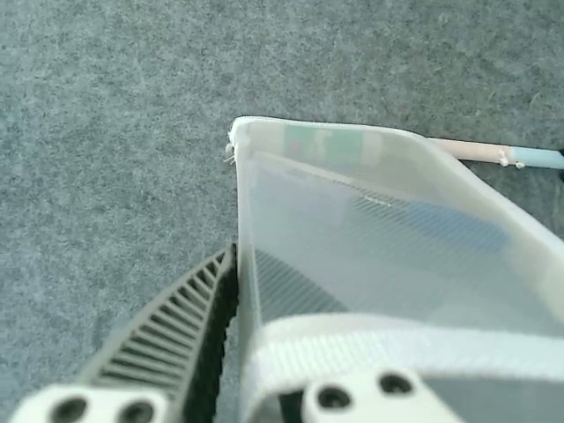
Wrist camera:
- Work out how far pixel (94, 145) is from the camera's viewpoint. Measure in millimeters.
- 270 millimeters.
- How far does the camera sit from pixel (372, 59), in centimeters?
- 29 centimeters.
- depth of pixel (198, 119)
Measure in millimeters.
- 275 millimeters.
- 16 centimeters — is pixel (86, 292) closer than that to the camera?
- No.
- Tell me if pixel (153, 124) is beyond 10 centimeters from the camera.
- Yes.
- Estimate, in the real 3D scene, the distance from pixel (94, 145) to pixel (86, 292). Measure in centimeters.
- 10 centimeters.
